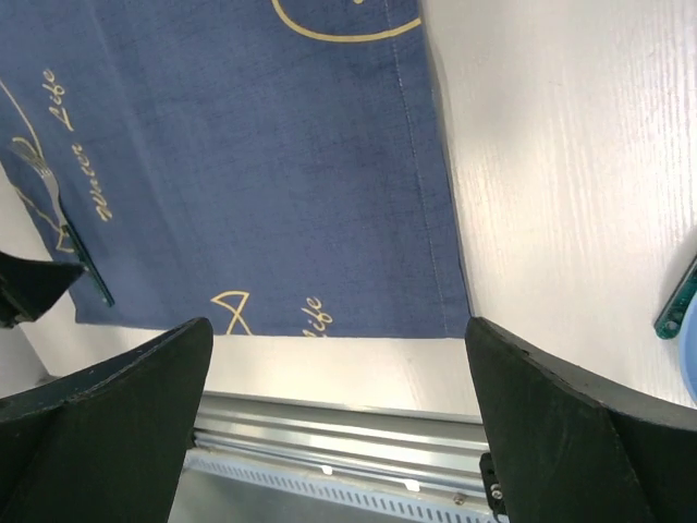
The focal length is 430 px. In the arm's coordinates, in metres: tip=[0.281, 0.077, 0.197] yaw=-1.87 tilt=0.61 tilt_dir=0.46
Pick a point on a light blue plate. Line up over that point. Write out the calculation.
Light blue plate: at (688, 331)
Where the gripper would land: (453, 194)
Offset right in the image ≈ 0.150 m
Offset up in the image ≈ -0.056 m
Image right, in the arm's axes = (cos(yaw), sin(yaw)) = (cos(-1.87), sin(-1.87)) = (-0.295, -0.956)
Image up, in the arm's axes = (-sin(yaw), cos(yaw)) = (0.956, -0.295)
Move = offset right × image right + offset up × image up = 0.150 × (-0.295, -0.956) + (-0.056) × (0.956, -0.295) = (-0.098, -0.127) m
Target = tip + move = (0.281, 0.077) + (-0.098, -0.127) = (0.183, -0.050) m
Length of the move = √((-0.098)² + (-0.127)²) = 0.160 m
Lined up before moving (within 0.02 m)? 0.160 ≥ 0.02, so no
